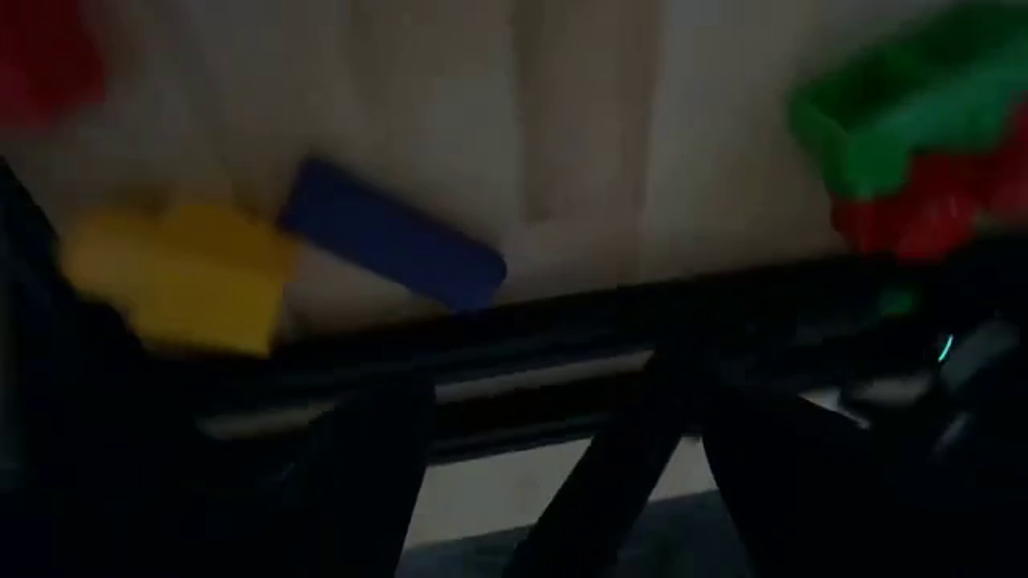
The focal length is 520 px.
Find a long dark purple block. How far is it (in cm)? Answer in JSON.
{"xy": [370, 230], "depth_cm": 16.9}
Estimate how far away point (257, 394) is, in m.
0.195
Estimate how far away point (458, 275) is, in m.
0.185
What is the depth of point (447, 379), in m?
0.210
